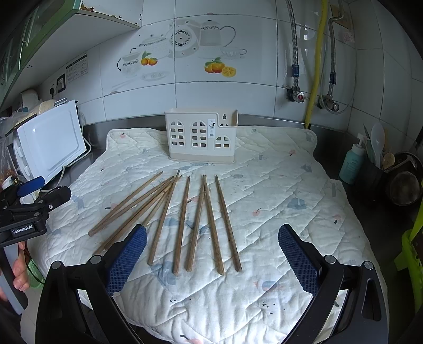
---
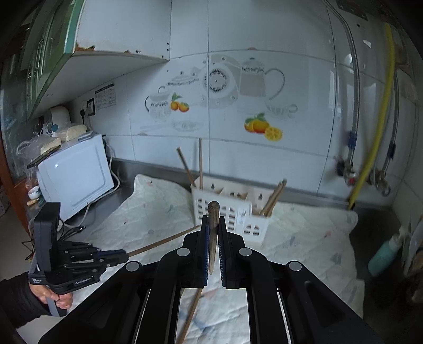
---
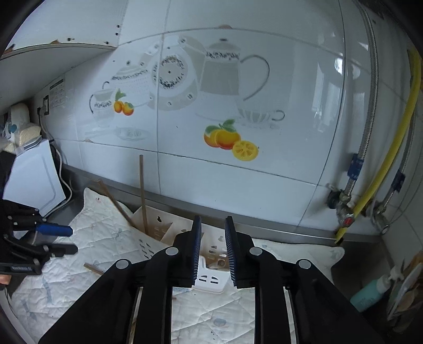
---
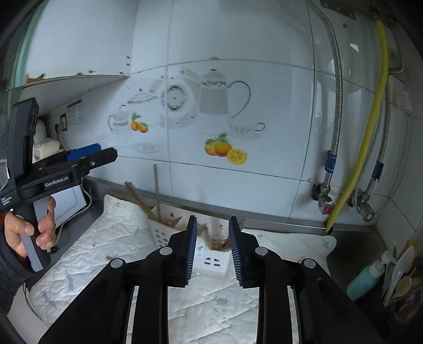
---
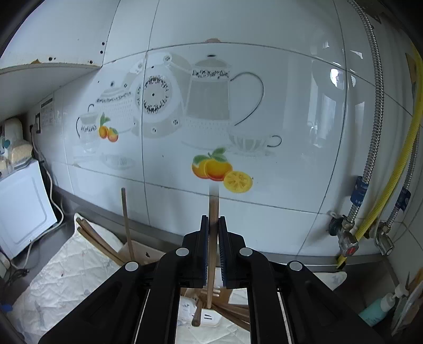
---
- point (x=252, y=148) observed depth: 231 millimeters.
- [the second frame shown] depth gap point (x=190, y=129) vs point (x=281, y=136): 88 millimeters.
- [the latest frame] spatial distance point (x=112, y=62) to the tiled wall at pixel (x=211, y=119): 248 millimeters.
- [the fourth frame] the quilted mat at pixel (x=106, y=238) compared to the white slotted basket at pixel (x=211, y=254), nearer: The white slotted basket.
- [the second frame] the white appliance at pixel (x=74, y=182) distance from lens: 442 millimeters.
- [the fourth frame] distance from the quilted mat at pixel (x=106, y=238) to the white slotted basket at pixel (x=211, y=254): 362 millimeters.
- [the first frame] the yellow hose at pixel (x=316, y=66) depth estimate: 329 millimeters.
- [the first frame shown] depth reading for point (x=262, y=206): 307 millimeters.
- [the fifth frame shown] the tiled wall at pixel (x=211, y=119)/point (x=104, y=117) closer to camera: The tiled wall at pixel (x=211, y=119).
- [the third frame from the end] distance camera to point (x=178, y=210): 355 millimeters.
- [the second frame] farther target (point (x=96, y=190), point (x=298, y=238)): Point (x=96, y=190).
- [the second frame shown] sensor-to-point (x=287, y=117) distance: 345 millimeters.
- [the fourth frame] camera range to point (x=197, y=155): 389 millimeters.
